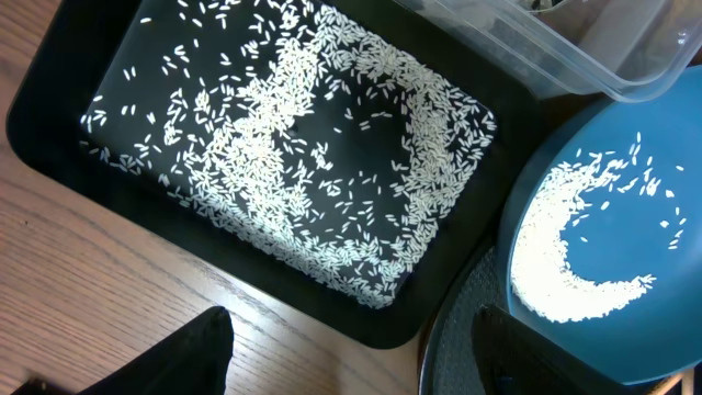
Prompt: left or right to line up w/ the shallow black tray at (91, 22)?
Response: left

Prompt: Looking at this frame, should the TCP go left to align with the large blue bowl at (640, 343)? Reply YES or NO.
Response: NO

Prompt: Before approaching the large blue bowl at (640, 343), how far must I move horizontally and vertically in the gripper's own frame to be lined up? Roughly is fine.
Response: right 22 cm / down 15 cm

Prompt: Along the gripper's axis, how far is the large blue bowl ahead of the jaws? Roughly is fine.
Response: 12 cm

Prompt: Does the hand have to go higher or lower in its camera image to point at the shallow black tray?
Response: up

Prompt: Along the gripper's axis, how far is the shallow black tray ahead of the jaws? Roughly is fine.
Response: 17 cm

